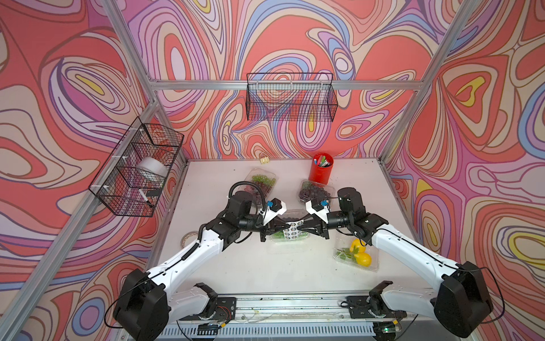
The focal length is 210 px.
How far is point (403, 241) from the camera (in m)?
0.518
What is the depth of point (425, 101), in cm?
92.4
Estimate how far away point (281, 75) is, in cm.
90.3
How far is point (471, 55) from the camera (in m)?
0.700
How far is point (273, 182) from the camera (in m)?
1.099
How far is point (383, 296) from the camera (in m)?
0.633
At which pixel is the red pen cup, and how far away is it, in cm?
(322, 165), 105.9 cm
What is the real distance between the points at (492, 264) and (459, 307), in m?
0.406
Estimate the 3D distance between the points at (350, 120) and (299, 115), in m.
0.260
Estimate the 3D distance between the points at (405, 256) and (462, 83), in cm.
66.3
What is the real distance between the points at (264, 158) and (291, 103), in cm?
35.2
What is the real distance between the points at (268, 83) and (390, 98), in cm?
58.0
